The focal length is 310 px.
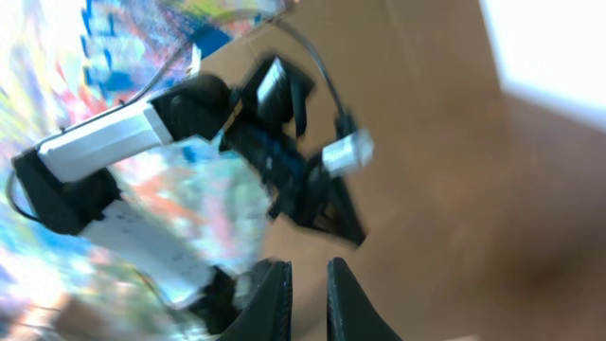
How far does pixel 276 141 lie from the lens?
0.344 metres

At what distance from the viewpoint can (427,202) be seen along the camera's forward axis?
2.132 feet

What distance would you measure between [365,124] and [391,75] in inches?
6.54

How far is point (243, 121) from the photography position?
0.349 metres

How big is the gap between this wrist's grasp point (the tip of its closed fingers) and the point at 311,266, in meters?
0.615

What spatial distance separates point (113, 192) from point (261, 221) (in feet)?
2.523

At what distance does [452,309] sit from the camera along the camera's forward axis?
44.0 cm

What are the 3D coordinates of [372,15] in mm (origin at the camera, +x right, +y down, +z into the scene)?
(198, -421, 838)

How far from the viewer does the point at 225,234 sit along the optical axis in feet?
4.045

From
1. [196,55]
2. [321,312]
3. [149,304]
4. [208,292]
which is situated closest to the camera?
[208,292]

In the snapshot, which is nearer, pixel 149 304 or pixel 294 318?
pixel 294 318

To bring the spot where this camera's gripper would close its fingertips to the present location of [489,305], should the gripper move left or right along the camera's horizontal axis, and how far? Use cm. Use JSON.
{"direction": "right", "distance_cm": 25.9}

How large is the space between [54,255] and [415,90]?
1750 millimetres

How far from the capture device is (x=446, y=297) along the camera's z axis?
460 millimetres

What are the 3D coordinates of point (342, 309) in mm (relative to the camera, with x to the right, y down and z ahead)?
(9, 29, 63)

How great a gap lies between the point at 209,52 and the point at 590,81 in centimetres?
91.3

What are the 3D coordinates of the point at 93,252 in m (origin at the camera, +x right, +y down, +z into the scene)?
(-0.974, 0.392, 1.432)

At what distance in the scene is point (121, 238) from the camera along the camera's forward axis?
442mm

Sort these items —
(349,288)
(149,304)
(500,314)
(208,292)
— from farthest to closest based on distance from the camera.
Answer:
1. (149,304)
2. (208,292)
3. (500,314)
4. (349,288)

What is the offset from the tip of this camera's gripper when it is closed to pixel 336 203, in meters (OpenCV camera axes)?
(0.039, 0.002, 0.238)

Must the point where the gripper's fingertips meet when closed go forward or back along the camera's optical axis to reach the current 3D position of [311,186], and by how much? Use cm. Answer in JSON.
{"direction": "forward", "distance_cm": 23.0}

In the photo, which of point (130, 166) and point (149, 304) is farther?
point (149, 304)

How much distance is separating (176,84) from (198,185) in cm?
85.9

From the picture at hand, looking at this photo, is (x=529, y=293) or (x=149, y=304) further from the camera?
(x=149, y=304)

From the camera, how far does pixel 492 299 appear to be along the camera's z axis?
0.421 metres

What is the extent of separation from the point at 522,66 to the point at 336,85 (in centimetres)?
49.1

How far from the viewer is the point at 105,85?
1.002 metres
